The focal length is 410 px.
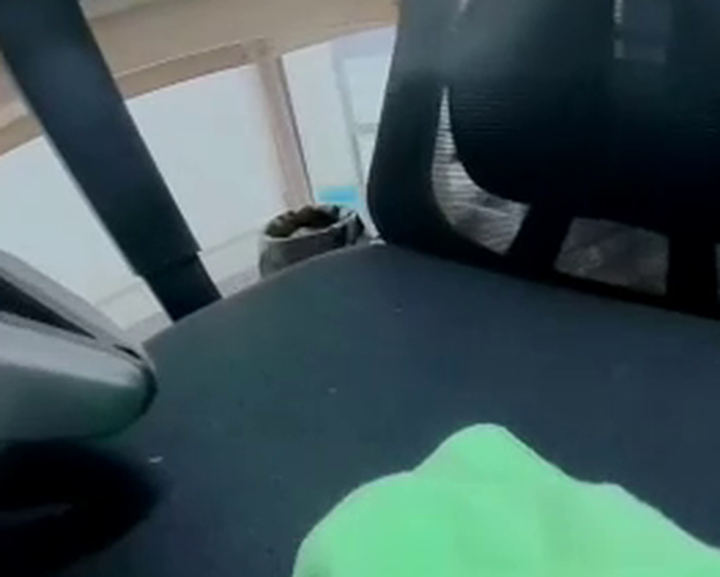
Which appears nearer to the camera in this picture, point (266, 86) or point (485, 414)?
point (485, 414)

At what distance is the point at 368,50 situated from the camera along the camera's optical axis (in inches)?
48.71

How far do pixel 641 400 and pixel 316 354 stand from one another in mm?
168

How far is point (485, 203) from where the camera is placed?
1.284 feet

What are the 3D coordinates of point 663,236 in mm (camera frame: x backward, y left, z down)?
(-314, -249, -58)

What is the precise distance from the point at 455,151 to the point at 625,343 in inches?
9.13

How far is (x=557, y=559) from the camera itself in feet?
0.298

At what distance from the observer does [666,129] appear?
288mm

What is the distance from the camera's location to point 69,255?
4.260 ft

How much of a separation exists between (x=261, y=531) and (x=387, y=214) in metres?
0.356

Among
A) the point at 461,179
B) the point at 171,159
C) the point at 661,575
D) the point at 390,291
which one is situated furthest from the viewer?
the point at 171,159

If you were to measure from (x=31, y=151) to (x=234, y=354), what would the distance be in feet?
4.592

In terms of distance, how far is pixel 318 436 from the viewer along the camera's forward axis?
0.161 meters

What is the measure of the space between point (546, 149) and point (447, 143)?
0.086 metres

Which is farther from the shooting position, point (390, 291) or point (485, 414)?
point (390, 291)

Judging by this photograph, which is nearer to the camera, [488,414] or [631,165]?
[488,414]

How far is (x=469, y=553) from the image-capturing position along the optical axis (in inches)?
3.76

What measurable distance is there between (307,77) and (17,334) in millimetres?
1658

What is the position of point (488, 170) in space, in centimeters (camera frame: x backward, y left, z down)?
(-37.8, -11.3, -10.9)

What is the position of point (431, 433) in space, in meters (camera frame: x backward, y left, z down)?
(-0.160, -0.030, 0.058)

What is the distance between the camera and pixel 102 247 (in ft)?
4.492

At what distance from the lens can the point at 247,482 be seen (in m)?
0.139

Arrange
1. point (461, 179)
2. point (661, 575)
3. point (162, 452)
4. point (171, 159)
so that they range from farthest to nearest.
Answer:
point (171, 159), point (461, 179), point (162, 452), point (661, 575)
